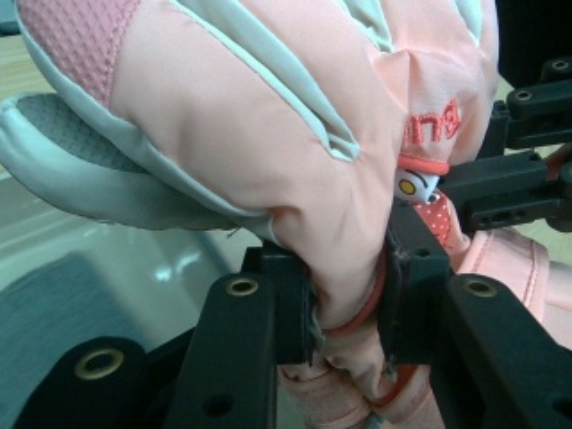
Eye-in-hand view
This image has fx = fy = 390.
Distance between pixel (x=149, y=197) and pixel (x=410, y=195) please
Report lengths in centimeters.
6.2 centimeters
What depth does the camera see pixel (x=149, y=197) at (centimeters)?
8.4 centimeters
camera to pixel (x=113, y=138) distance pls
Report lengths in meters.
0.072 meters
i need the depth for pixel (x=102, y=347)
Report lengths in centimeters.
6.2 centimeters
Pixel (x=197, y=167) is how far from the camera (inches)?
2.8 inches
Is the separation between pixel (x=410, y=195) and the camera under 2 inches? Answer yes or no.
no
